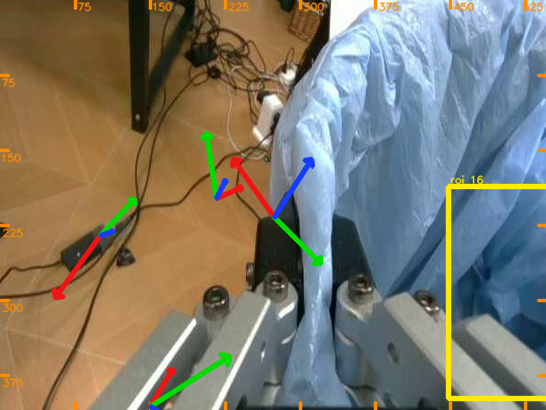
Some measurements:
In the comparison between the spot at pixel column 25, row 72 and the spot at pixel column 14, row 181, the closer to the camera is the spot at pixel column 14, row 181.
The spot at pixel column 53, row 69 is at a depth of one hundred twenty-two centimetres.
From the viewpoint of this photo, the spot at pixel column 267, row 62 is one hundred seventy-seven centimetres away.
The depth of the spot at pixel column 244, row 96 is one hundred fifty-three centimetres.
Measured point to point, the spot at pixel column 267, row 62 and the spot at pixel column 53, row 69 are one hundred five centimetres apart.
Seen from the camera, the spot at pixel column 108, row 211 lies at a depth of ninety-eight centimetres.
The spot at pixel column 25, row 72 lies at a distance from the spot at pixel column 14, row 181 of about forty-three centimetres.
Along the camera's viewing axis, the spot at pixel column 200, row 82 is one hundred forty-seven centimetres out.
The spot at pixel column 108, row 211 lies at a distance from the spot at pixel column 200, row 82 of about seventy centimetres.
